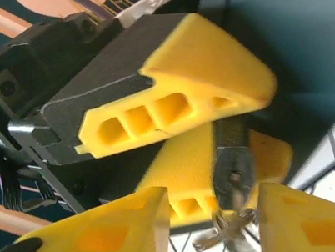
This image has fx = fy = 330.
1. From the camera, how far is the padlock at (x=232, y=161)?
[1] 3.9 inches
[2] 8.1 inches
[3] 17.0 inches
1
